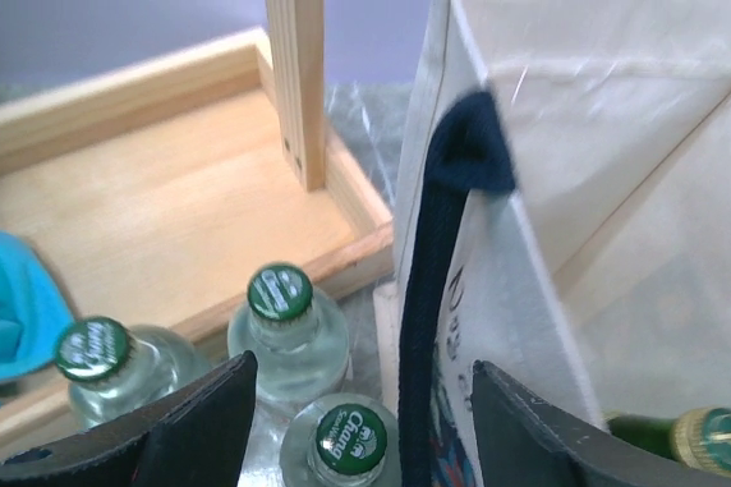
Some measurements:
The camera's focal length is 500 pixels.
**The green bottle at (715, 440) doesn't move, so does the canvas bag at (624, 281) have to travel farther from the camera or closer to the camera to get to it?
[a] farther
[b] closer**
b

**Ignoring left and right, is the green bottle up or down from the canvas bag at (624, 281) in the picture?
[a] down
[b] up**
a

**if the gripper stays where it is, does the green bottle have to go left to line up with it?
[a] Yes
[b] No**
a

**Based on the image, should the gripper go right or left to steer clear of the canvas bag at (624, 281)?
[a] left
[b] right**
a

